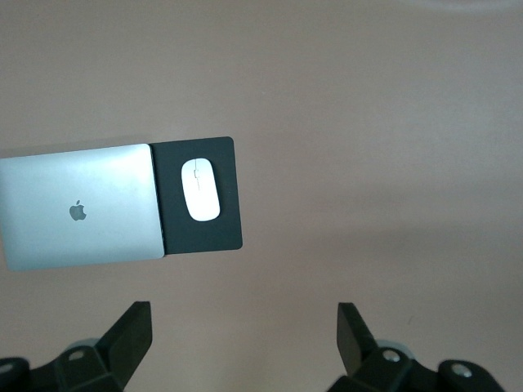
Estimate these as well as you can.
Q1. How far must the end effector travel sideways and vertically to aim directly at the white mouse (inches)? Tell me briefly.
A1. Jog 4.1 inches left and 1.7 inches up.

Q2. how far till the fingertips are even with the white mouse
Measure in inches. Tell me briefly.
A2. Something like 16.1 inches.

